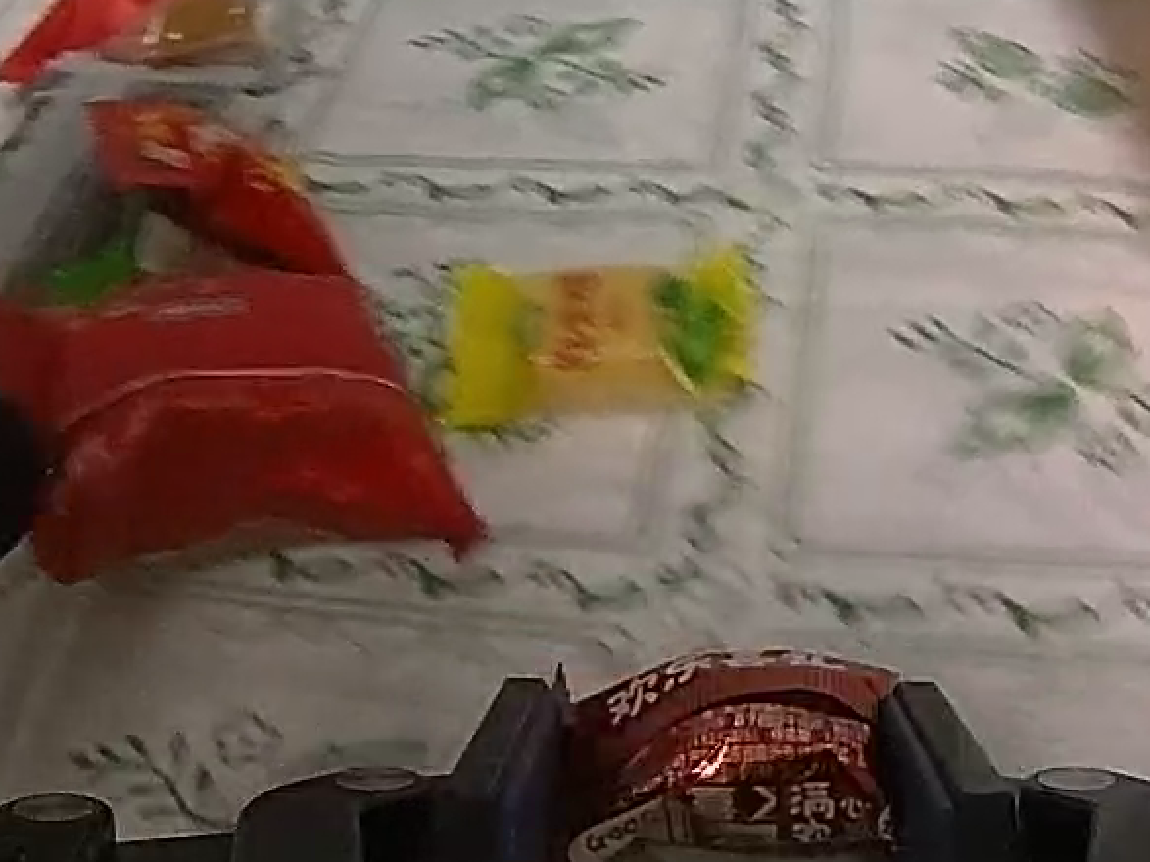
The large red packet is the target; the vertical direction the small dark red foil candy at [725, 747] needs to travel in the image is up.
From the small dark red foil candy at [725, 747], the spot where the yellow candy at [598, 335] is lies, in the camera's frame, 1 inch left, 2 inches up and 3 inches forward.
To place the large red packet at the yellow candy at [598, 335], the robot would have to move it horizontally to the right in the image.
